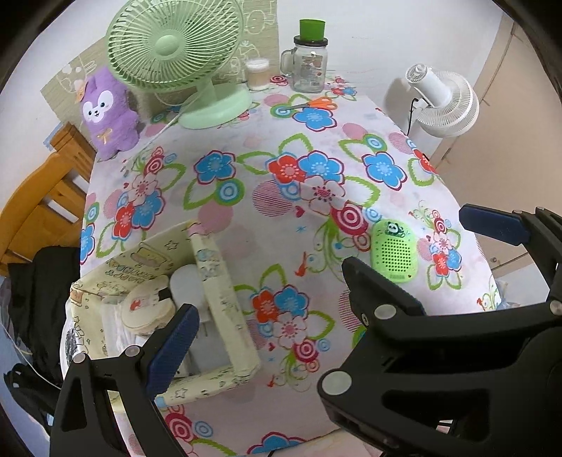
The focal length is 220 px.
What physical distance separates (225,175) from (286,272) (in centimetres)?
18.4

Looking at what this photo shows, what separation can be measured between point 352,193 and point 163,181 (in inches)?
12.51

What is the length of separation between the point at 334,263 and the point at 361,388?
0.763 feet

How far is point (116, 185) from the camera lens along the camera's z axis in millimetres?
334

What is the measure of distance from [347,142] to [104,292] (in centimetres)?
45.1

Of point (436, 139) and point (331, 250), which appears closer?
point (331, 250)

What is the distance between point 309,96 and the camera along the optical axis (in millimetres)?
407

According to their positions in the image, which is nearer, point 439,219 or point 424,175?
point 439,219

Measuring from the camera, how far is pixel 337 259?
0.895ft

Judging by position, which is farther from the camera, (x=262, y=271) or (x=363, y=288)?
(x=262, y=271)

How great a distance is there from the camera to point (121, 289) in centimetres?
21.8

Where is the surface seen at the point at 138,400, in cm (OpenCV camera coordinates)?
(-4.7, 5.0, 4.4)

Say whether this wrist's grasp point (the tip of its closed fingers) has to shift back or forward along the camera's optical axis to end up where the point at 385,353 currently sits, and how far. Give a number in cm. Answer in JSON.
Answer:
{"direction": "back", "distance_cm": 7.9}

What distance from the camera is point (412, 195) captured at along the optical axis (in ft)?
1.00

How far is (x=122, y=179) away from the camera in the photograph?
0.34 m

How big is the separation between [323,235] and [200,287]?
0.554ft

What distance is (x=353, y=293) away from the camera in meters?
0.09

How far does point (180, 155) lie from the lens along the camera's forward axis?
0.35m

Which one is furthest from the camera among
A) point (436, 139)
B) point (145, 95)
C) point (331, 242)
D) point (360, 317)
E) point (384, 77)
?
point (436, 139)

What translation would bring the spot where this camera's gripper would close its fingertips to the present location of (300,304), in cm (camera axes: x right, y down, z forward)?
(2.1, 3.6, 12.3)

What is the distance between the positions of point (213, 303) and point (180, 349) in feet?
0.26

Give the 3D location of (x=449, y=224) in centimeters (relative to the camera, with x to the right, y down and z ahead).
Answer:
(28.5, -3.6, 28.7)

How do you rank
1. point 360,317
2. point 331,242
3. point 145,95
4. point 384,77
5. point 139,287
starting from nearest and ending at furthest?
1. point 360,317
2. point 139,287
3. point 331,242
4. point 145,95
5. point 384,77

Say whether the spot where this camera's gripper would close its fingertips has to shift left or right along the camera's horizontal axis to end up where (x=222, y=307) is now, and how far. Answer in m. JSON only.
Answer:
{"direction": "left", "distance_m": 0.049}

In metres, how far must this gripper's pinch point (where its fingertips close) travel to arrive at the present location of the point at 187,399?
0.12

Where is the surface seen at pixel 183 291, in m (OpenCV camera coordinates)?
(-0.105, 0.048, 0.207)

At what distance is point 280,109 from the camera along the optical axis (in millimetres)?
385
